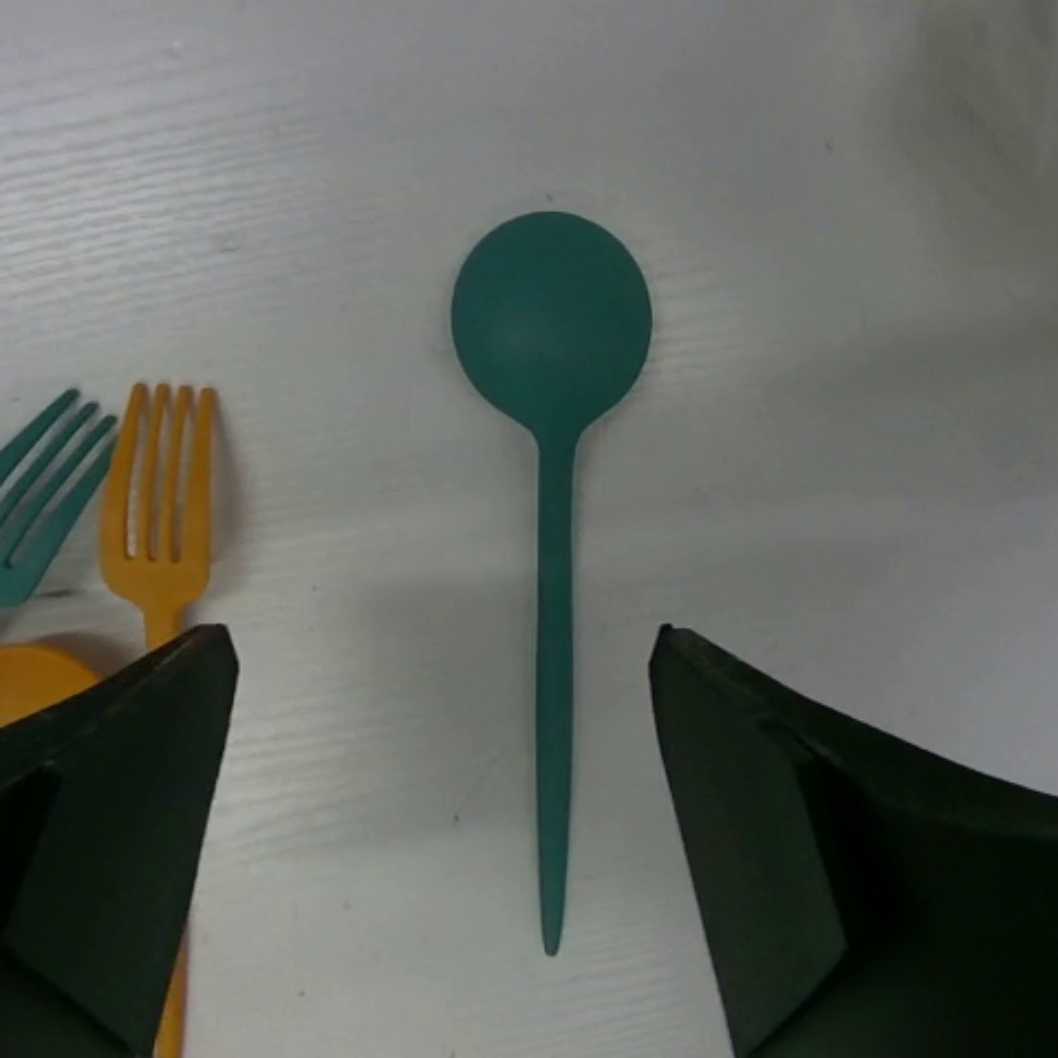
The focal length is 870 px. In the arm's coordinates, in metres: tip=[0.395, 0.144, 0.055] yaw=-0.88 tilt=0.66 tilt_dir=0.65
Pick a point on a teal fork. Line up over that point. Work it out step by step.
Teal fork: pixel (1, 549)
Where the gripper would land: (435, 575)
Gap right in the picture ≈ -0.092 m
Gap up in the picture ≈ 0.010 m
Picture right, in the arm's axes = (cos(yaw), sin(yaw)) = (cos(-0.88), sin(-0.88)) = (0.637, -0.771)
Picture up, in the arm's axes = (-sin(yaw), cos(yaw)) = (0.771, 0.637)
Move = gap right × picture right + gap up × picture up = -0.092 × (0.637, -0.771) + 0.010 × (0.771, 0.637) = (-0.051, 0.077) m
New position = tip + move = (0.395, 0.144) + (-0.051, 0.077) = (0.344, 0.221) m
Distance to move = √((-0.051)² + 0.077²) = 0.092 m
Lined up before the move (within 0.02 m)? 0.092 ≥ 0.02, so no
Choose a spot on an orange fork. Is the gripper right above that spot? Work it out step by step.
Orange fork: pixel (162, 510)
Where the gripper would land: (435, 575)
Gap right in the picture ≈ -0.058 m
Gap up in the picture ≈ 0.018 m
Picture right, in the arm's axes = (cos(yaw), sin(yaw)) = (cos(-0.88), sin(-0.88)) = (0.637, -0.771)
Picture up, in the arm's axes = (-sin(yaw), cos(yaw)) = (0.771, 0.637)
Move = gap right × picture right + gap up × picture up = -0.058 × (0.637, -0.771) + 0.018 × (0.771, 0.637) = (-0.023, 0.056) m
New position = tip + move = (0.395, 0.144) + (-0.023, 0.056) = (0.372, 0.200) m
Distance to move = √((-0.023)² + 0.056²) = 0.061 m
Lined up (within 0.02 m)? 0.061 ≥ 0.02, so no
